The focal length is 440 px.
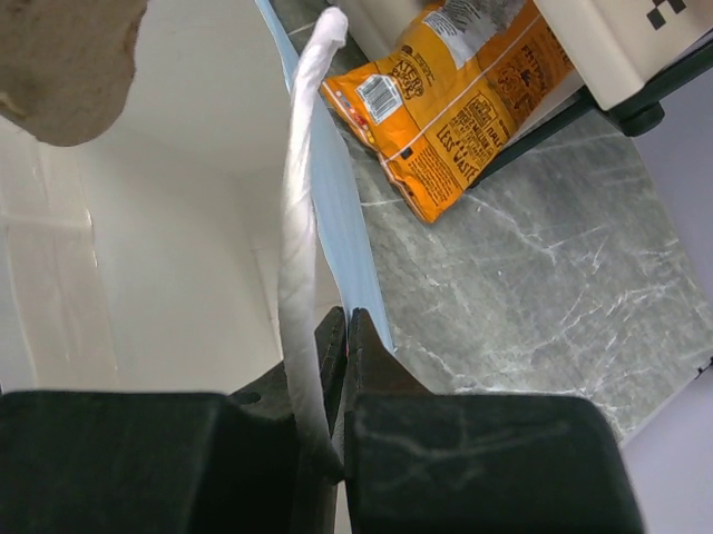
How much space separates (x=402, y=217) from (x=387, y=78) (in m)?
0.141

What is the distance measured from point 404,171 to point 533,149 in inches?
7.97

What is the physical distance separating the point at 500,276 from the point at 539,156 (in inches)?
6.26

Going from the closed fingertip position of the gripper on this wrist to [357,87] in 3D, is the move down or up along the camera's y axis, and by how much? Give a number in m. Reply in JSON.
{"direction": "up", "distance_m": 0.183}

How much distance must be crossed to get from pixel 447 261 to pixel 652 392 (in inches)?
13.20

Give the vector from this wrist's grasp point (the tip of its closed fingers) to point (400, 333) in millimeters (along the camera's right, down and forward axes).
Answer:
(43, 54, 313)

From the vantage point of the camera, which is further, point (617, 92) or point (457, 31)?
point (457, 31)

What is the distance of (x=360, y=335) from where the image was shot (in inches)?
4.58

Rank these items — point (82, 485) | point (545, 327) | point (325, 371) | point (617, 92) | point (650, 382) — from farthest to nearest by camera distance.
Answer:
point (650, 382) → point (545, 327) → point (617, 92) → point (325, 371) → point (82, 485)

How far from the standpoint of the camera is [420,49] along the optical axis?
40.3 cm

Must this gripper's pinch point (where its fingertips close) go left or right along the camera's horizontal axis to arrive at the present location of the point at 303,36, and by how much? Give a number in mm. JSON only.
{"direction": "left", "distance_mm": 58}

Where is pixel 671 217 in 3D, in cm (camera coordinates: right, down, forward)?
(41.7, -6.4, 59.0)

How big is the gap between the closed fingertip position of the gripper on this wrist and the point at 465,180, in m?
0.333

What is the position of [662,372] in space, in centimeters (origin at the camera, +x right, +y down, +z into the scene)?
(38.9, 14.1, 56.7)

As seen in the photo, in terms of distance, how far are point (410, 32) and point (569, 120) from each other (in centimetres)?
17.7

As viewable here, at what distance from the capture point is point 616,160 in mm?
568

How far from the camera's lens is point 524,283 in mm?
512

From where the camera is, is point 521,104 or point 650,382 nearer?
point 521,104

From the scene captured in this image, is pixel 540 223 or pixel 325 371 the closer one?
pixel 325 371

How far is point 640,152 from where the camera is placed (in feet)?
1.915

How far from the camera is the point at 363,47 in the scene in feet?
1.511

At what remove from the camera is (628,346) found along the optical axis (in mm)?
553

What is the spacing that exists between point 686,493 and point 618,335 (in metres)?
0.183

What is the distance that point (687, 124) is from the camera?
51.6cm

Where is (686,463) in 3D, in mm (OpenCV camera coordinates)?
(387, 240, 522)

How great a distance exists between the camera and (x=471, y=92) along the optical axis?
1.448 feet

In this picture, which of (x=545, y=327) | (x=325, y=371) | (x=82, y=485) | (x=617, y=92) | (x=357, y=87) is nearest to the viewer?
(x=82, y=485)
